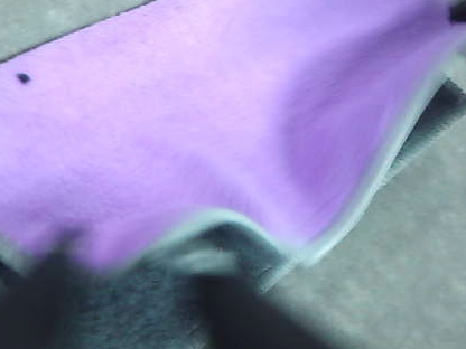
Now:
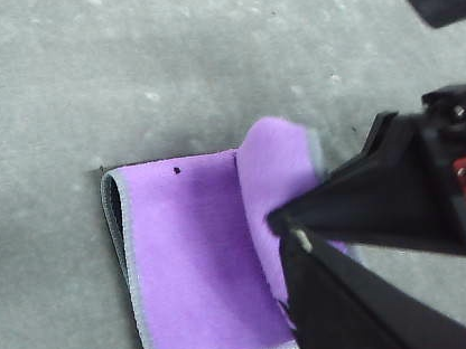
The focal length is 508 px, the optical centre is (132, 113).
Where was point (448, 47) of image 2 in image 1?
out of view
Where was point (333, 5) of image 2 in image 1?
out of view
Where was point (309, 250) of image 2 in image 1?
on the gripper
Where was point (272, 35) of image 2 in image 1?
out of view
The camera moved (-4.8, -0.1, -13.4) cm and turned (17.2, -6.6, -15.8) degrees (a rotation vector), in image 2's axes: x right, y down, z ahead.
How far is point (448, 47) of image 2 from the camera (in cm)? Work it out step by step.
Match in image 1: out of view, so can't triangulate
Estimated depth ~ 52.0 cm
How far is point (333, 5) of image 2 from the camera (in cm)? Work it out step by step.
Match in image 1: out of view, so can't triangulate
Estimated depth ~ 48.6 cm
